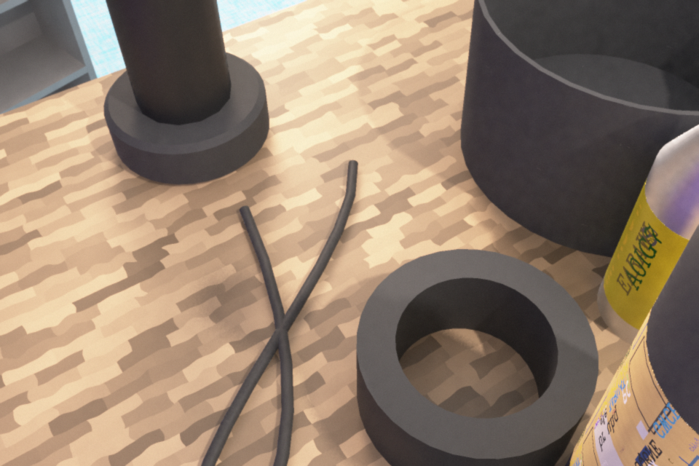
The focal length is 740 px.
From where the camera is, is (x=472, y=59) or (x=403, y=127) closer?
(x=472, y=59)

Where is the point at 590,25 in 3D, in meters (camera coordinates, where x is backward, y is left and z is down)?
(-0.537, -0.175, -0.151)

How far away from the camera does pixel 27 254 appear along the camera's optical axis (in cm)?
44.5

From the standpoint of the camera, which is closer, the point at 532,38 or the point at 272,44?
the point at 532,38

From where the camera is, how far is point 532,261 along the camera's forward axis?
43.8 centimetres

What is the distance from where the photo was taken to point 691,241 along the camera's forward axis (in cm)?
20.8

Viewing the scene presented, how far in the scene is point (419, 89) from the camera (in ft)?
1.764

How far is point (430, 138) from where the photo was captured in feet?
1.657

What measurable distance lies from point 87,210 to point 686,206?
34.4 cm

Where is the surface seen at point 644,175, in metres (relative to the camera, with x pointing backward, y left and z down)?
(-0.383, -0.153, -0.030)

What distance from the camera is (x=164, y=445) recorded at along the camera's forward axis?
0.368 metres

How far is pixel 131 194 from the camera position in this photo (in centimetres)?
47.6

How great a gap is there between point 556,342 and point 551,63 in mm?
273

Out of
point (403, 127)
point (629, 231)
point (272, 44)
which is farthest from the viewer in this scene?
point (272, 44)

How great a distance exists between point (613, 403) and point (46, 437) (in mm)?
273

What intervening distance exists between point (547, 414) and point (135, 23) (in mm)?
296

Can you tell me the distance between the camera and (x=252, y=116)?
0.472 meters

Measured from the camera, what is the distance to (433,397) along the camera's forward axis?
0.383m

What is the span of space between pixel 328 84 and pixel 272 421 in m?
0.265

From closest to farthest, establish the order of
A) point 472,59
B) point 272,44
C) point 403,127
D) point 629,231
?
point 629,231
point 472,59
point 403,127
point 272,44

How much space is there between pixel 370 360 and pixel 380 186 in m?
0.162

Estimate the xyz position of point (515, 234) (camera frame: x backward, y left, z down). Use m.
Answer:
(-0.451, -0.102, 0.001)
